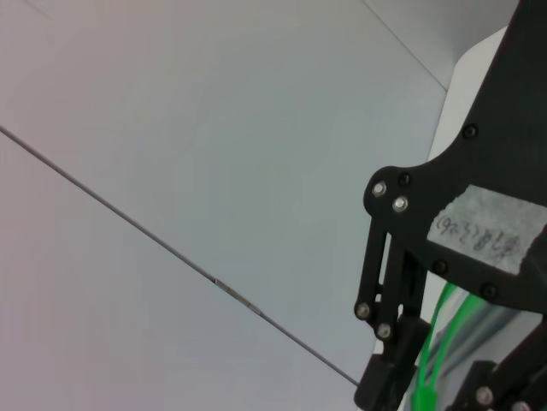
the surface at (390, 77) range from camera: 57 centimeters
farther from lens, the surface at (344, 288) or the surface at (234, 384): the surface at (344, 288)
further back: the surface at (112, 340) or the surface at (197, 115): the surface at (197, 115)
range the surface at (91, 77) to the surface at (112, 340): 19 centimeters
